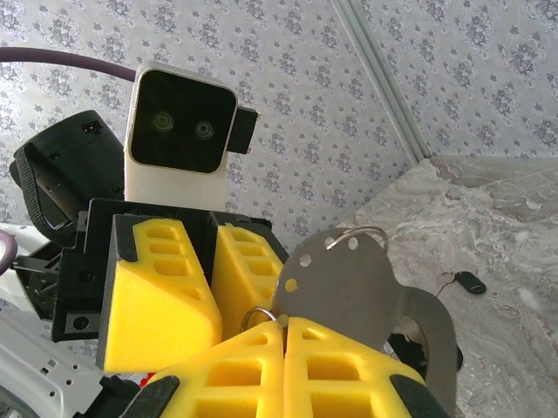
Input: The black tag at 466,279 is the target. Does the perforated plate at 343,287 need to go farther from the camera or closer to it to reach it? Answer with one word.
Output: farther
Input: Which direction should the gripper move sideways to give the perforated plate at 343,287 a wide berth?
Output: left
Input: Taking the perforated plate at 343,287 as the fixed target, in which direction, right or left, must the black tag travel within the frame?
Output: left
